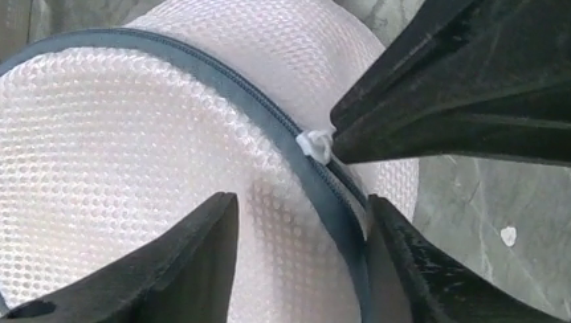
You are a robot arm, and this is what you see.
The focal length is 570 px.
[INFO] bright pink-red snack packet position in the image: no bright pink-red snack packet in this image
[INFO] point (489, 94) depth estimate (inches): 3.9
